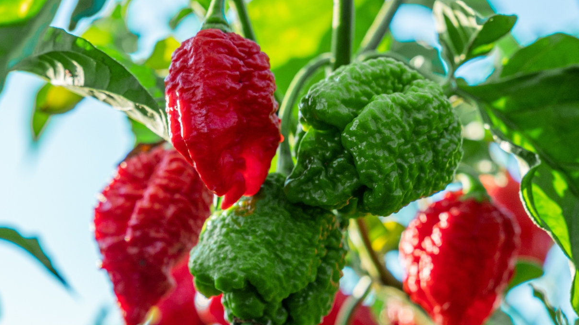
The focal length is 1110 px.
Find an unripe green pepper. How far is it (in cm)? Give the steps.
Pixel: (374, 140)
Edges: (286, 184), (449, 103)
Apparent span = sqrt((449 - 286)**2 + (184 - 103)**2) = 182 px
Real span ~ 4.4 cm
Distance from the camera = focal length * real span / apparent span = 1110 * 4.4 / 182 = 26.8 cm
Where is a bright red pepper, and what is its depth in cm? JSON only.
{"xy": [147, 226], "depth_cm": 32.8}
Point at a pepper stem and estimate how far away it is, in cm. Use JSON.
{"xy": [221, 0], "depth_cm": 30.0}
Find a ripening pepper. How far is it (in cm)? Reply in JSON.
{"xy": [269, 266], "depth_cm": 26.9}
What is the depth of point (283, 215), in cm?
27.8
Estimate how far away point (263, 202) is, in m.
0.28
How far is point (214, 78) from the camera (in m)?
0.27
